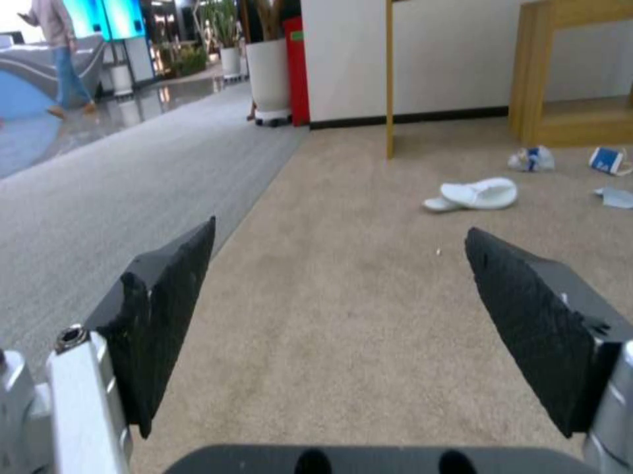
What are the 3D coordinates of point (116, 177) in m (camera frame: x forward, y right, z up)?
(1.934, -1.227, 0.283)

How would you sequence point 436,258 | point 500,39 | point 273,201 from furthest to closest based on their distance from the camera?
point 500,39 → point 273,201 → point 436,258

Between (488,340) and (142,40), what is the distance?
22.318 feet

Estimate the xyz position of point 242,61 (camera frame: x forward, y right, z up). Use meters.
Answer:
(5.747, -1.366, 2.395)

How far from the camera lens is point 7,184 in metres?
2.06

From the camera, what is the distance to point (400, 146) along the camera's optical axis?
173.1cm

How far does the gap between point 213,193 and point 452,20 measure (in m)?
1.56

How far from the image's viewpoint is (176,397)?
647mm

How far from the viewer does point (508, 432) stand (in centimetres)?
51.7

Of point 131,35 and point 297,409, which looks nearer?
point 297,409

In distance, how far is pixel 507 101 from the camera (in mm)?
1961

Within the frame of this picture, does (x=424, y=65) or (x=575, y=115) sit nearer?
(x=575, y=115)

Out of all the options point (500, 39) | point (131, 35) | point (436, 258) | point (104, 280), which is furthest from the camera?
point (131, 35)

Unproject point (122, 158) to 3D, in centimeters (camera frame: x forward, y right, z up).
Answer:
(227.9, -139.7, 43.6)

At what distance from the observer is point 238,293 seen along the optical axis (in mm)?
892

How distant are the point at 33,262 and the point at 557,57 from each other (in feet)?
8.63

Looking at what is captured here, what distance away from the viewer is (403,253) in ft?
3.10

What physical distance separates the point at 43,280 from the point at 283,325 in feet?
2.91

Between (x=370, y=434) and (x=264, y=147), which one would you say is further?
(x=264, y=147)

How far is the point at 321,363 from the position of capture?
67.3 centimetres

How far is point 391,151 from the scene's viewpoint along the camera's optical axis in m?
1.60

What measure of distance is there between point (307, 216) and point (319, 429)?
2.358ft

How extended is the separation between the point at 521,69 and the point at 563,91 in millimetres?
482
